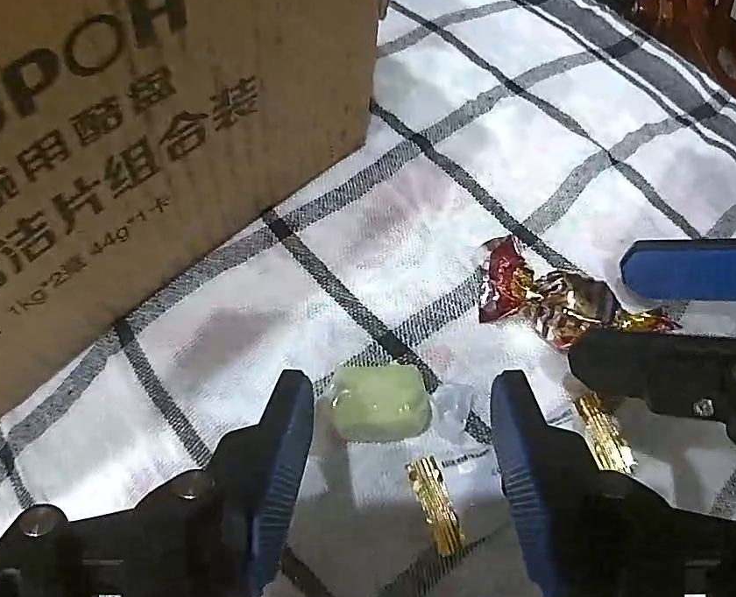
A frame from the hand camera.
Find the distance between the spot at pixel (350, 216) and the camera. (in mm)
=> 176
Estimate how far from the lens the spot at pixel (98, 69) is. (in mm)
=> 88
Find the depth of the spot at pixel (563, 442). (in mm)
=> 94
Please give distance of the spot at pixel (350, 216) from the spot at pixel (37, 467). (in mm)
=> 128
Which sits in front relative to the camera, the spot at pixel (67, 391) or the spot at pixel (706, 33)?
=> spot at pixel (67, 391)
